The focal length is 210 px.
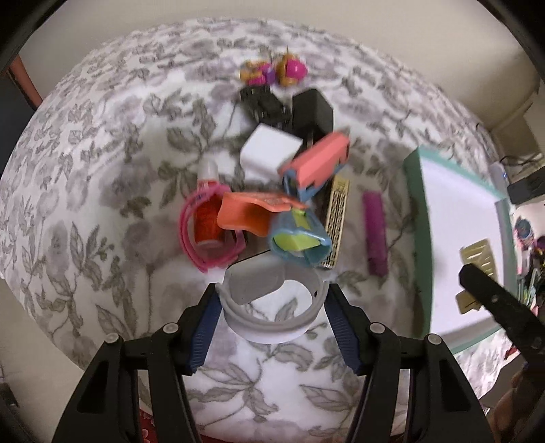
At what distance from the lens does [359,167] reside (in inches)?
7.93

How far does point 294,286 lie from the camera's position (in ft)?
0.55

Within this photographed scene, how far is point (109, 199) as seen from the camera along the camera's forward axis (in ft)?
0.55

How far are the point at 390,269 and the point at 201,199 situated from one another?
0.18 m

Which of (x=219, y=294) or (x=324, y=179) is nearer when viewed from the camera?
(x=219, y=294)

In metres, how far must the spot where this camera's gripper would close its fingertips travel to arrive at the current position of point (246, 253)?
0.05

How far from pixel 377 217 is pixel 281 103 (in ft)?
0.49

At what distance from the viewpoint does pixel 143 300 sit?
15.1 cm

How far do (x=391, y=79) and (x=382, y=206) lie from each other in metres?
0.29

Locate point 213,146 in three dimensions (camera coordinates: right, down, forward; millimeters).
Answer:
(-58, -87, 190)

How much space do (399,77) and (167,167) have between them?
0.44 metres

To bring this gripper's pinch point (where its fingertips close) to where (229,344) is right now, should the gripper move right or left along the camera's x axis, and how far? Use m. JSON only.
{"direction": "left", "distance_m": 0.034}

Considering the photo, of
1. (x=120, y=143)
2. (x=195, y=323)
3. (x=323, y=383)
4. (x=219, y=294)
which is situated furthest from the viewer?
(x=120, y=143)

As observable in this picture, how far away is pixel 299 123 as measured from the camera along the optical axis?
171 millimetres

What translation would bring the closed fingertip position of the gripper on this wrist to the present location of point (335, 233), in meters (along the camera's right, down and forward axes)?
(0.051, -0.036, 0.031)

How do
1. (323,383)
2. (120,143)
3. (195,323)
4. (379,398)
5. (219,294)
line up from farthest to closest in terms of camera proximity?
1. (120,143)
2. (323,383)
3. (219,294)
4. (195,323)
5. (379,398)

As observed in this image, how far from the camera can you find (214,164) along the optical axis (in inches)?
7.03

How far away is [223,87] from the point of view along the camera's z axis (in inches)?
8.38

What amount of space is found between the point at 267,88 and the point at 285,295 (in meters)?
0.21

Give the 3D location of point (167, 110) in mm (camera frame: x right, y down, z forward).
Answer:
(-126, -150, 199)

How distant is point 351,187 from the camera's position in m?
0.20

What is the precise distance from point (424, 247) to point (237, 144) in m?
0.21

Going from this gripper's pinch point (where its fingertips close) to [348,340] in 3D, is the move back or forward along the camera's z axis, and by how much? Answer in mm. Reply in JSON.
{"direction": "back", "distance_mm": 55}

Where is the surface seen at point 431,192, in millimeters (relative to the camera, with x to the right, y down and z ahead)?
(202, -54, 204)

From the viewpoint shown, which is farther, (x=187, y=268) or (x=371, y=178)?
(x=371, y=178)

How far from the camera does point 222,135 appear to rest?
0.20 meters

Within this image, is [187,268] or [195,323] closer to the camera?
[195,323]
